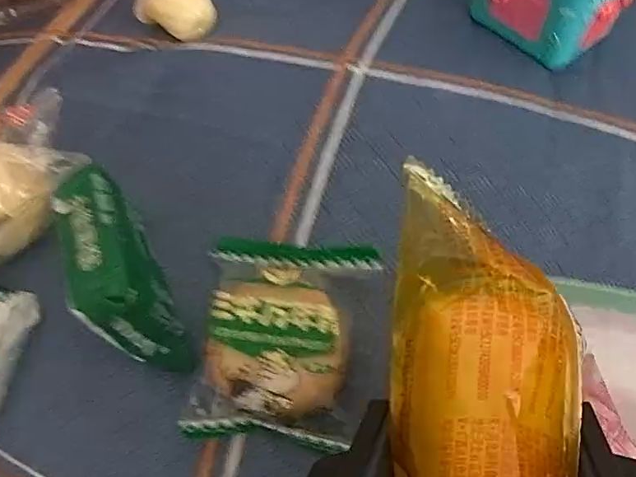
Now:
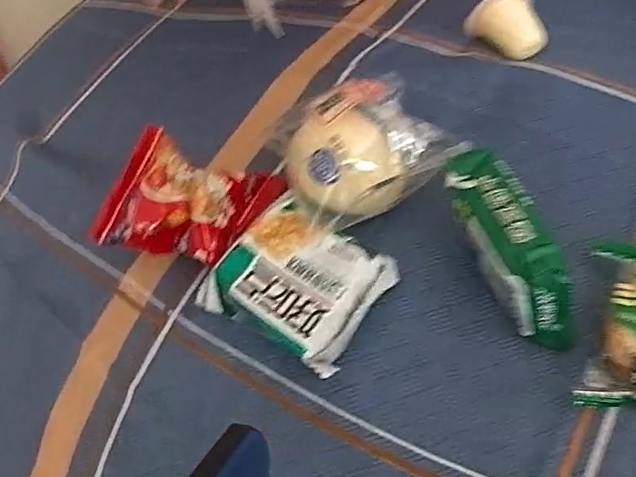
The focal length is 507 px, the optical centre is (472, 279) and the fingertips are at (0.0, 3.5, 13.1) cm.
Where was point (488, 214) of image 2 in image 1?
[71, 241]
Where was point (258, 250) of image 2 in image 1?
out of view
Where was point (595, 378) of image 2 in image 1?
[203, 405]
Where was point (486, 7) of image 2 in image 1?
out of view
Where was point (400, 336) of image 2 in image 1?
[46, 374]
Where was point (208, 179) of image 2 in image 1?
out of view
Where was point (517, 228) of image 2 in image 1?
[87, 254]
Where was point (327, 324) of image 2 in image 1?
out of view
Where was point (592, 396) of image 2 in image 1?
[200, 426]
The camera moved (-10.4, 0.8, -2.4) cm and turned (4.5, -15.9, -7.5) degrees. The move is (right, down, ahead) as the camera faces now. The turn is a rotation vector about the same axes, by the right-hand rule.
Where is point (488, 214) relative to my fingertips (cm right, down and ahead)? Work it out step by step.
Same point in image 1: (71, 241)
Lens distortion: too large to triangulate
Depth ≈ 19.9 cm
Right of the camera = (x - centre x) × depth / focal length = (488 - 472) × 19.9 / 507 = 0.6 cm
Down from the camera = (y - centre y) × depth / focal length = (214 - 279) × 19.9 / 507 = -2.6 cm
From the fingertips = (right, down, depth) - fingertips = (0.6, -2.6, 19.9) - (0.0, 3.5, 13.1) = (0.6, -6.1, 6.8) cm
Is that point where the fingertips would close? no
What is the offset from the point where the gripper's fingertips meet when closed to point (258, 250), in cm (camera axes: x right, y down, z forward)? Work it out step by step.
Same point in image 1: out of view, so can't triangulate
Depth ≈ 20.6 cm
Right of the camera ≈ -9.3 cm
Down from the camera ≈ -1.2 cm
From the fingertips = (right, down, depth) - fingertips = (-9.3, -1.2, 20.6) - (0.0, 3.5, 13.1) = (-9.3, -4.7, 7.5) cm
Is that point where the fingertips would close? no
